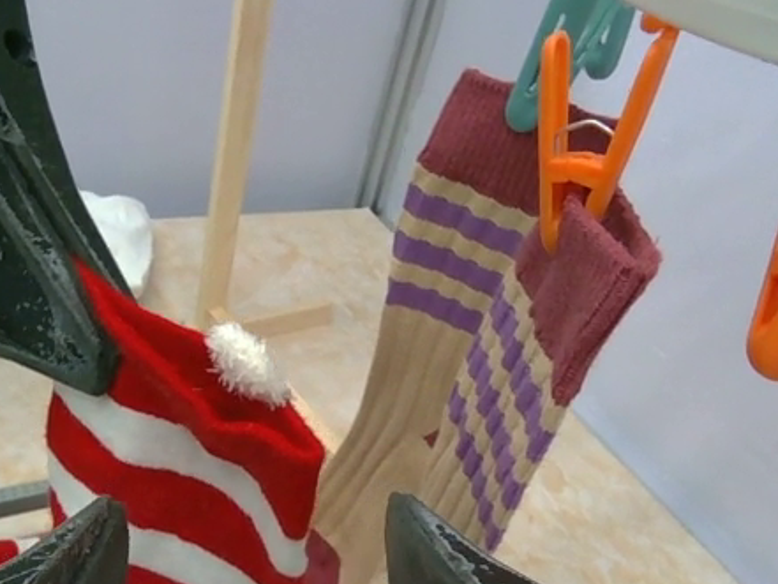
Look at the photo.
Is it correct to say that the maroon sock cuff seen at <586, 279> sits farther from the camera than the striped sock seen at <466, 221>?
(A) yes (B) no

B

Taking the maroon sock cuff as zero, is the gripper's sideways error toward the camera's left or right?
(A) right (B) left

B

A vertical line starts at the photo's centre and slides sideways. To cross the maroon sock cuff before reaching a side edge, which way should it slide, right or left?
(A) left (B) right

B

